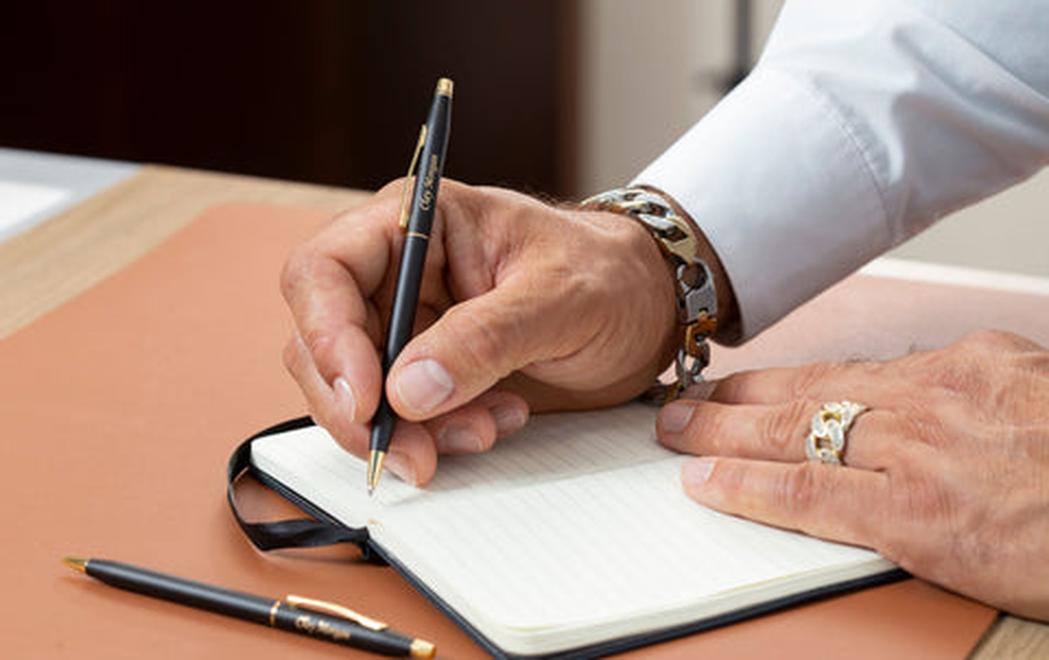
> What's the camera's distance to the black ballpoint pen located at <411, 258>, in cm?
It's roughly 73.8 centimeters from the lens.
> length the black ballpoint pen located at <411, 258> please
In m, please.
I'd put the black ballpoint pen located at <411, 258> at 0.136 meters.
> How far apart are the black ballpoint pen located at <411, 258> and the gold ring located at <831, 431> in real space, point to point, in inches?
Close to 5.7 inches.
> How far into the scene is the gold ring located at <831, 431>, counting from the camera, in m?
Estimated at 0.712 meters.
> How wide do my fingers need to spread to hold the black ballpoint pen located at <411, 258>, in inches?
0.3 inches, roughly.
